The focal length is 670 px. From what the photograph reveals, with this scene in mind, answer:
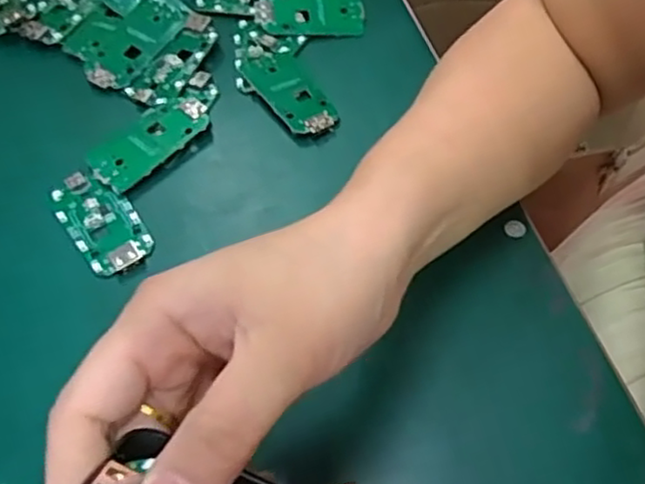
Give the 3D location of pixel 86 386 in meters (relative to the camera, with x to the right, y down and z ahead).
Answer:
(-0.064, 0.039, 0.200)

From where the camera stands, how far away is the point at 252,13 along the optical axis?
0.410 meters

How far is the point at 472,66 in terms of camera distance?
1.002 ft

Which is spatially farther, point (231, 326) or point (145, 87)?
point (145, 87)

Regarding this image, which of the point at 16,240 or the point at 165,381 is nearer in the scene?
the point at 165,381

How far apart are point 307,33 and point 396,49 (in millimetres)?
53

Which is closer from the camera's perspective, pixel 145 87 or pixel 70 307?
pixel 70 307

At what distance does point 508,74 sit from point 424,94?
39 millimetres

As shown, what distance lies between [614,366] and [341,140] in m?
0.180

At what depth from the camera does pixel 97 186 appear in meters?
0.355

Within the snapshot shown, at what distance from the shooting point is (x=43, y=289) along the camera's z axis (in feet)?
1.083

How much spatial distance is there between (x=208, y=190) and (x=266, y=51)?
0.318ft

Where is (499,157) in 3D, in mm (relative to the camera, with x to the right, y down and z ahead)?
(73, -35, 272)

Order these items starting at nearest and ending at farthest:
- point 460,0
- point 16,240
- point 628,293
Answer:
1. point 628,293
2. point 16,240
3. point 460,0

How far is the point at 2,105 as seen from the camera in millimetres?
399

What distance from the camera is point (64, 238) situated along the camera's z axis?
0.344m

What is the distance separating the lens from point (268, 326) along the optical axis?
0.644 feet

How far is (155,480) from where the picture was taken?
18.4 cm

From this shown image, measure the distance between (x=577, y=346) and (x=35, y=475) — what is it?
23.6 cm

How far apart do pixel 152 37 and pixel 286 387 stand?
10.81 inches

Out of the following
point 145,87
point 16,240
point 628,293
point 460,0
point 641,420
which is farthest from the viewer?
point 460,0

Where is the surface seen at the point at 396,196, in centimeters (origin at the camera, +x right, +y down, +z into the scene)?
(2.6, -1.6, 23.4)

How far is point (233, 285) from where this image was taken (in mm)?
202
